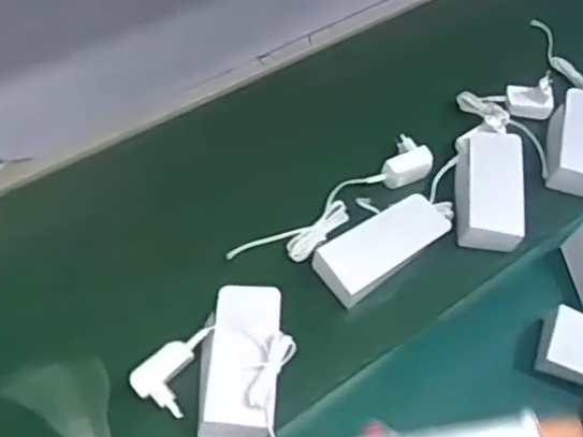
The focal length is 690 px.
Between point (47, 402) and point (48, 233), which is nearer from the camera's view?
point (47, 402)

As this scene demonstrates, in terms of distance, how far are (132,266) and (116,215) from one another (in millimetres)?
64

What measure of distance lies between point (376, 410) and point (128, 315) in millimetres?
303

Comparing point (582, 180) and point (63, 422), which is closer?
point (63, 422)

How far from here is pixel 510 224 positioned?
0.77 meters

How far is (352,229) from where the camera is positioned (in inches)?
30.17

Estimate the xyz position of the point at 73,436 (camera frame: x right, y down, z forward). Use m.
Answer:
(-0.129, 0.130, 0.423)

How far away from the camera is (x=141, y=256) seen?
0.83 m

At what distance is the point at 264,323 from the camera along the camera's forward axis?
0.69 m

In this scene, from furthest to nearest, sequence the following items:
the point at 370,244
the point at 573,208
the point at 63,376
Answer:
the point at 573,208 > the point at 370,244 > the point at 63,376

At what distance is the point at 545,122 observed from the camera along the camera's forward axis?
89.3cm

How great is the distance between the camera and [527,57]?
993 millimetres

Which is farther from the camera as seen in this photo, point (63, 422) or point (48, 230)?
point (48, 230)

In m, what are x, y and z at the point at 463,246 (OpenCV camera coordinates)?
(0.199, 0.032, 0.787)

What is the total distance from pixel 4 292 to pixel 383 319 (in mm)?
409

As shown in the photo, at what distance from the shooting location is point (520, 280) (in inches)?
30.07

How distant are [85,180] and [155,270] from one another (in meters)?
0.13

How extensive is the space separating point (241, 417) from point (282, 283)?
0.18 meters

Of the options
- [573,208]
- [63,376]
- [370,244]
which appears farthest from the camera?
[573,208]

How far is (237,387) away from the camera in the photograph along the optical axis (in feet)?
2.13

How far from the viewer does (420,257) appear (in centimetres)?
76.8

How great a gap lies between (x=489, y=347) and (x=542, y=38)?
20.80 inches

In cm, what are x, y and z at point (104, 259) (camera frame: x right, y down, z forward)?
(-21.5, 4.7, 81.3)
